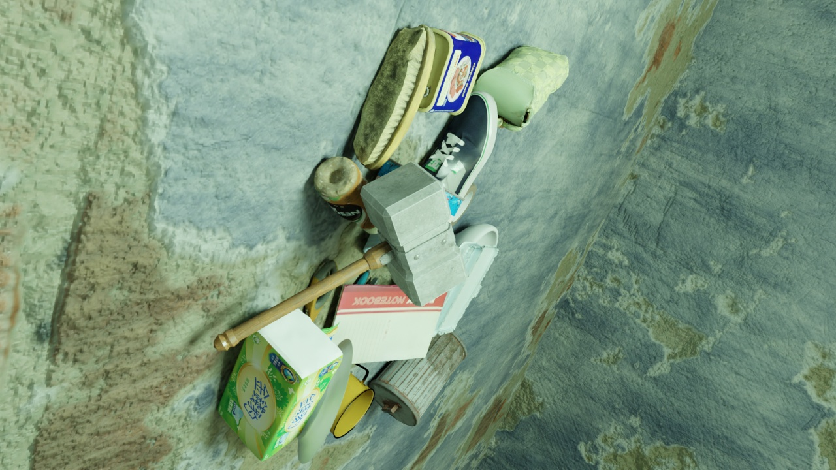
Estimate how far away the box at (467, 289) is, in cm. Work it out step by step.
Opposite edges: (481, 246), (437, 334)
Real size parallel to the image plane ≈ 19.1 cm
Size in the image = √((481 − 437)² + (334 − 246)²) = 98 px
Focal length ≈ 600 px
Depth = focal length × real size ÷ size in the image = 600 × 19.1 ÷ 98 = 116.9 cm
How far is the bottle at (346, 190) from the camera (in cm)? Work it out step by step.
Opposite edges: (315, 170), (377, 232)
Real size parallel to the image plane ≈ 11.9 cm
Size in the image = √((377 − 315)² + (232 − 170)²) = 88 px
Depth = focal length × real size ÷ size in the image = 600 × 11.9 ÷ 88 = 81.1 cm
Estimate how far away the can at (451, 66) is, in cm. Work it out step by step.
Opposite edges: (461, 32), (450, 113)
Real size parallel to the image plane ≈ 11.4 cm
Size in the image = √((461 − 450)² + (113 − 32)²) = 82 px
Depth = focal length × real size ÷ size in the image = 600 × 11.4 ÷ 82 = 83.4 cm
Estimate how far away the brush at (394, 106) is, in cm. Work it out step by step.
Opposite edges: (423, 24), (366, 168)
Real size parallel to the image plane ≈ 19.7 cm
Size in the image = √((423 − 366)² + (168 − 24)²) = 155 px
Depth = focal length × real size ÷ size in the image = 600 × 19.7 ÷ 155 = 76.3 cm
